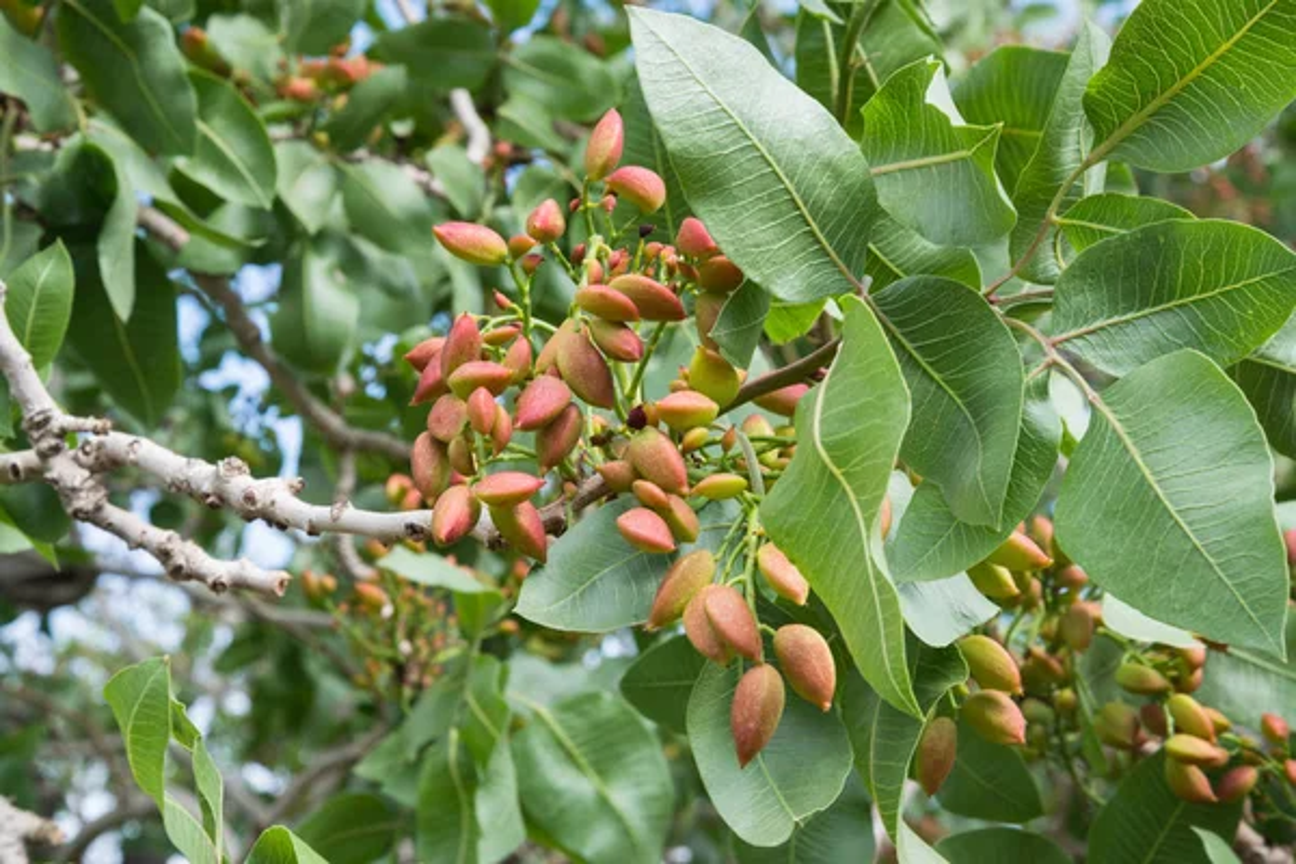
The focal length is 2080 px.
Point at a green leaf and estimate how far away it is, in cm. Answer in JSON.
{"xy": [852, 502], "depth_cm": 41.9}
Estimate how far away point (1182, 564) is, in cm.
44.8
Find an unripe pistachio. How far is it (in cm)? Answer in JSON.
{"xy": [757, 711], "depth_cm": 46.2}
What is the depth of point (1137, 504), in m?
0.46
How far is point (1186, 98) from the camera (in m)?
0.47
